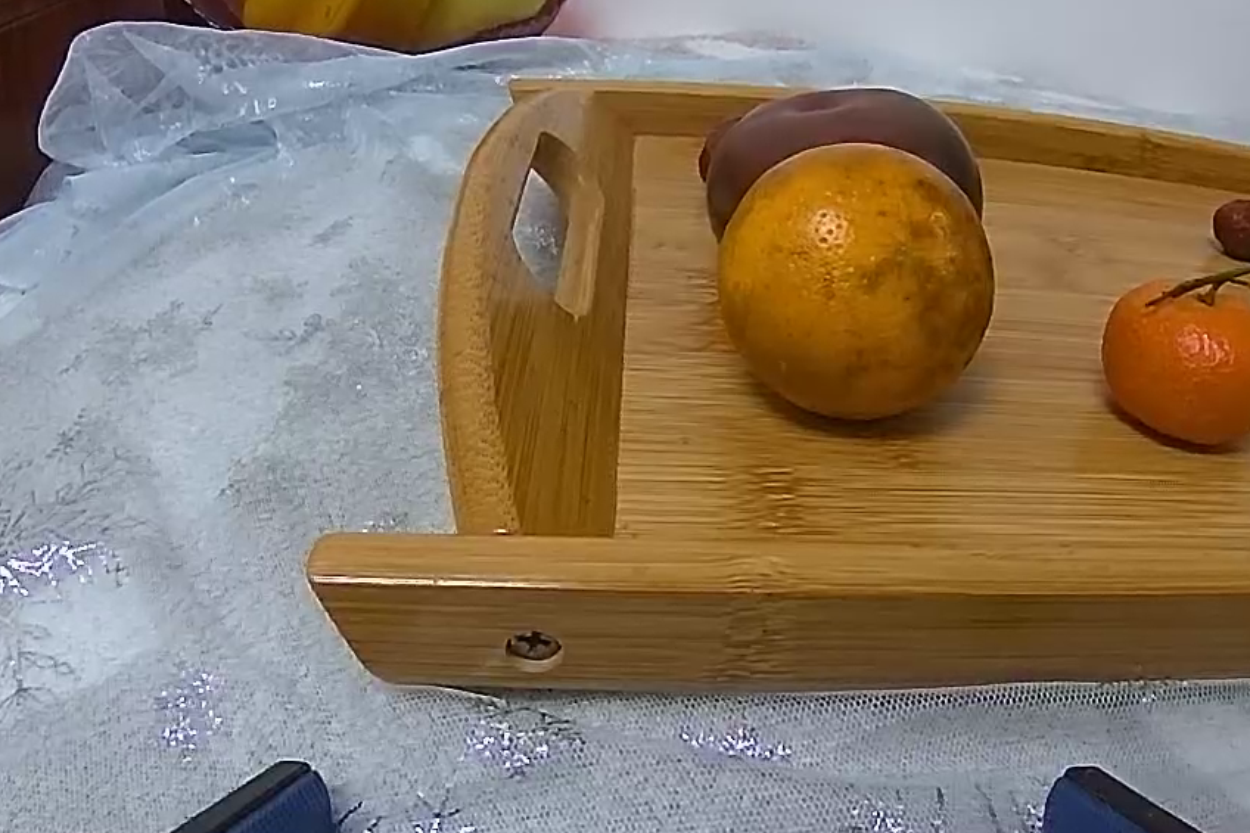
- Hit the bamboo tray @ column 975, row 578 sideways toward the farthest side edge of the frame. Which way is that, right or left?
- Left
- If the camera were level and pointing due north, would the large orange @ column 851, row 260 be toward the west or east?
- East
